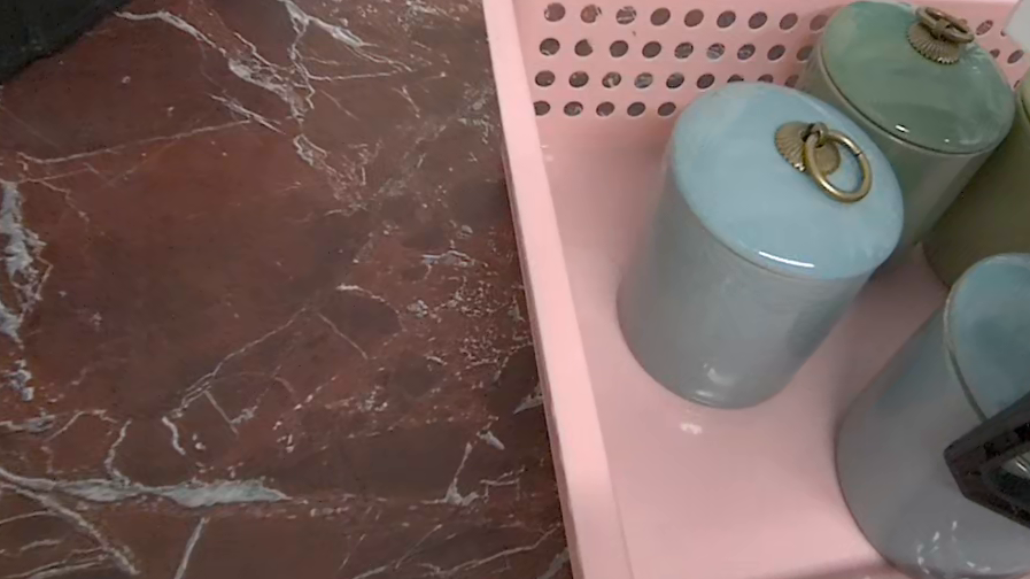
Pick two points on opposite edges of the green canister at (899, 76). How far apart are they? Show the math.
Actual span ≈ 7.9 cm
Opposite edges: (855, 2), (964, 184)
Apparent span = √((964 − 855)² + (184 − 2)²) = 212 px
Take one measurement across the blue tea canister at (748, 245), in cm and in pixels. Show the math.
Actual span ≈ 7.1 cm
Opposite edges: (663, 179), (839, 317)
Apparent span = √((839 − 663)² + (317 − 179)²) = 224 px
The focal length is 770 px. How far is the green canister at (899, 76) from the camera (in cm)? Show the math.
Distance = focal length × actual span / apparent span = 770 × 7.9 / 212 = 28.7 cm
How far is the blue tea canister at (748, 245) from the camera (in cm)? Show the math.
Distance = focal length × actual span / apparent span = 770 × 7.1 / 224 = 24.4 cm
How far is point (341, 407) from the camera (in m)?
0.268
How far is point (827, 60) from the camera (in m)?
0.297
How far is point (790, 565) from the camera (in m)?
0.267
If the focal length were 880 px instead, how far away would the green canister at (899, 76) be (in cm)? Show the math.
Distance = focal length × actual span / apparent span = 880 × 7.9 / 212 = 32.8 cm
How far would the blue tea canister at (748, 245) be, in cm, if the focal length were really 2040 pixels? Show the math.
Distance = focal length × actual span / apparent span = 2040 × 7.1 / 224 = 64.7 cm
